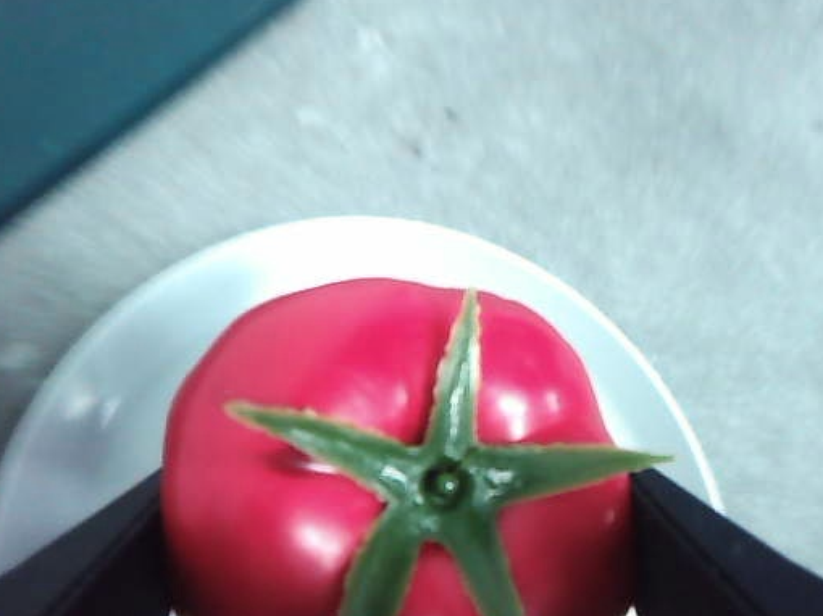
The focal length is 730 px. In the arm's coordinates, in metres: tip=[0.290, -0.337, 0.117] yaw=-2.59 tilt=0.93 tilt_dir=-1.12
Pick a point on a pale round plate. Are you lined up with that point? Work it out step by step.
Pale round plate: pixel (86, 444)
Spot straight below the gripper: (410, 476)
Offset right in the image ≈ -0.075 m
Offset up in the image ≈ 0.029 m
Image right, in the arm's axes = (cos(yaw), sin(yaw)) = (cos(-2.59), sin(-2.59)) = (-0.852, -0.524)
Image up, in the arm's axes = (-sin(yaw), cos(yaw)) = (0.524, -0.852)
Move = offset right × image right + offset up × image up = -0.075 × (-0.852, -0.524) + 0.029 × (0.524, -0.852) = (0.079, 0.015) m
New position = tip + move = (0.290, -0.337) + (0.079, 0.015) = (0.369, -0.322) m
Distance to move = √(0.079² + 0.015²) = 0.080 m
Lined up (within 0.02 m)? 0.080 ≥ 0.02, so no
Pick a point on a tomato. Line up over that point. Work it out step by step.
Tomato: pixel (491, 581)
Spot straight below the gripper: (410, 476)
Offset right in the image ≈ 0.005 m
Offset up in the image ≈ -0.023 m
Image right, in the arm's axes = (cos(yaw), sin(yaw)) = (cos(-2.59), sin(-2.59)) = (-0.852, -0.524)
Image up, in the arm's axes = (-sin(yaw), cos(yaw)) = (0.524, -0.852)
Move = offset right × image right + offset up × image up = 0.005 × (-0.852, -0.524) + (-0.023) × (0.524, -0.852) = (-0.016, 0.017) m
New position = tip + move = (0.290, -0.337) + (-0.016, 0.017) = (0.274, -0.320) m
Distance to move = √((-0.016)² + 0.017²) = 0.023 m
Lined up to begin with (within 0.02 m)? 0.023 ≥ 0.02, so no
